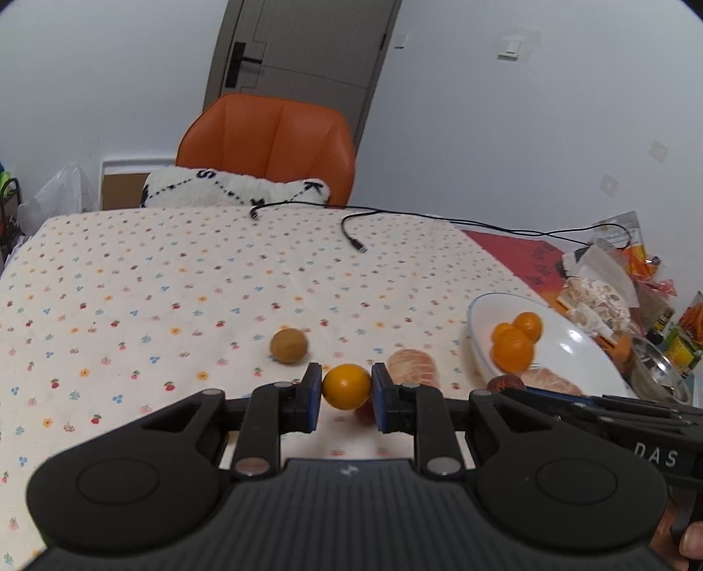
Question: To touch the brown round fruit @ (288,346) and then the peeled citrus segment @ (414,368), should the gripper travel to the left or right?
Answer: right

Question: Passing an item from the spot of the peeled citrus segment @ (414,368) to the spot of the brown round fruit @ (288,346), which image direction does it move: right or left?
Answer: left

